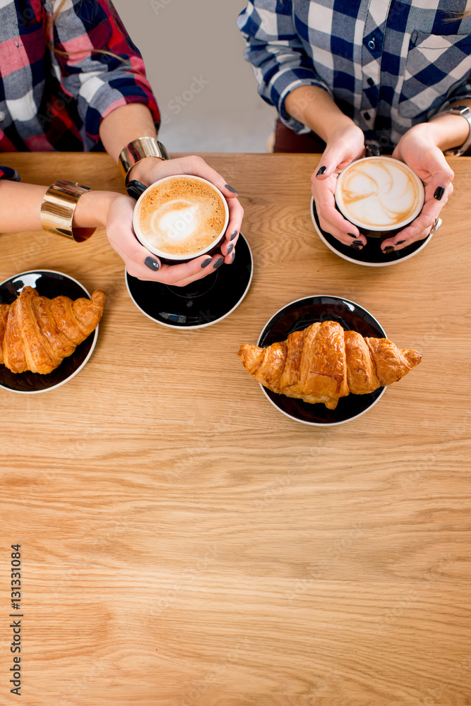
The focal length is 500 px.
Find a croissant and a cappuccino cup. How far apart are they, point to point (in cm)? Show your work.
Croissant: pixel (327, 363), depth ≈ 48.3 cm
Cappuccino cup: pixel (181, 218), depth ≈ 49.6 cm
Offset in the image plane ≈ 20.2 cm
Depth offset = 49.6 - 48.3 = 1.3 cm
Straight-line distance = √(offset in the image plane² + depth offset²) = √(20.2² + 1.3²) = 20.2 cm
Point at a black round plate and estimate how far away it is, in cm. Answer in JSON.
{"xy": [304, 320], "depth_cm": 54.5}
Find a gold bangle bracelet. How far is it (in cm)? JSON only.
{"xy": [63, 210], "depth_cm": 57.0}
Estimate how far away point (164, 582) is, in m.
0.512
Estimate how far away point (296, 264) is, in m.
0.584
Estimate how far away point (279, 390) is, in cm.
51.9
